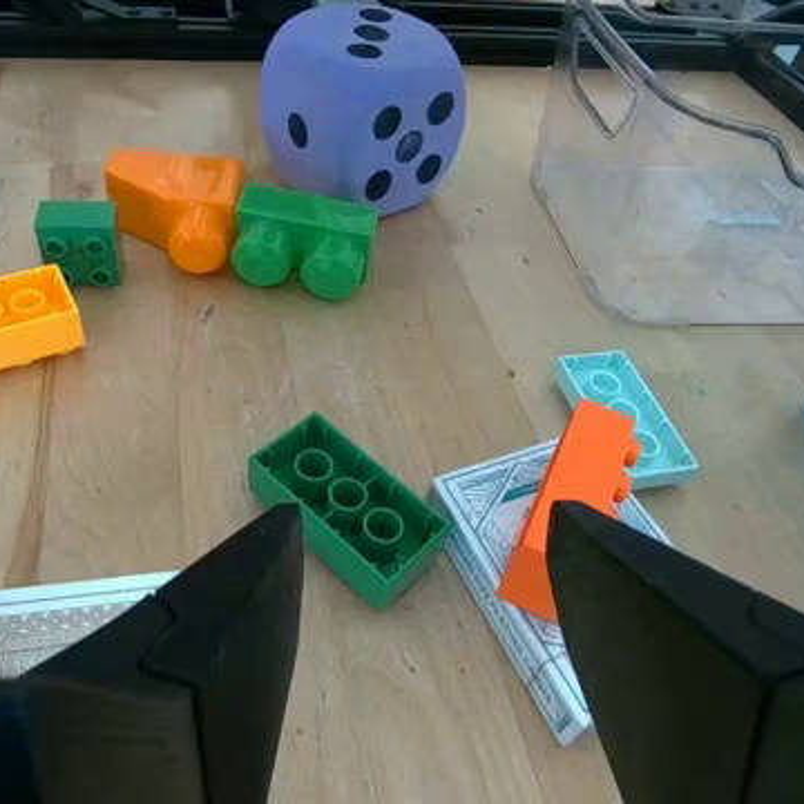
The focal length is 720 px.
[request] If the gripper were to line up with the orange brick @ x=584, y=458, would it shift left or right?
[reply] right
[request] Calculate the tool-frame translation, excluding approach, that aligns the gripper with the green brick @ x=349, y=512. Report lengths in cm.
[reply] left by 1.3; down by 5.8
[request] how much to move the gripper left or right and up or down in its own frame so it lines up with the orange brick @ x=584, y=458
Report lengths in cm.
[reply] right by 5.9; down by 3.6
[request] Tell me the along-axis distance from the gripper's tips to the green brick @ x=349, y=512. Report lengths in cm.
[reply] 10.9
